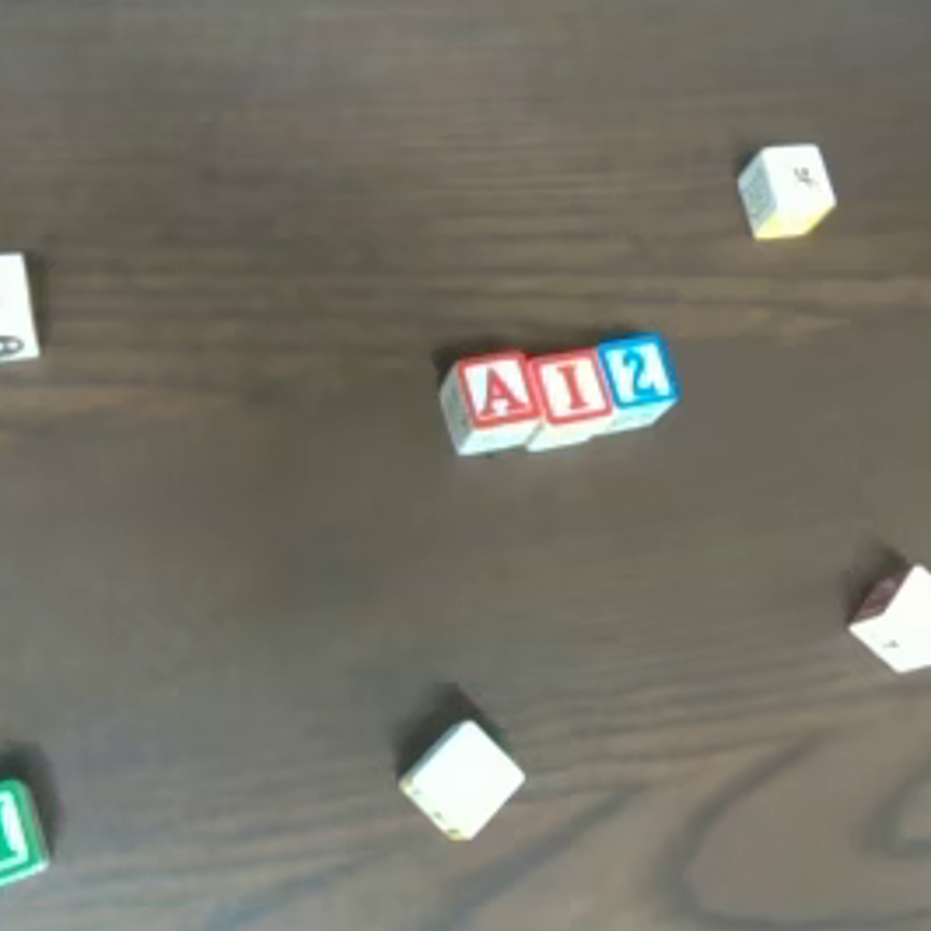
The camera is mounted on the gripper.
A crop window is centered on the cube at (915, 614). To re-center it on the block at (463, 778), which way should it slide, left or right? Left
If I drag the cube at (915, 614) straight away from the block at (463, 778), which way does it move in the image, right or left? Right
Suppose the image is rotated 180 degrees. Which of the block at (463, 778) or the cube at (915, 614) would end up nearer the top edge? The block
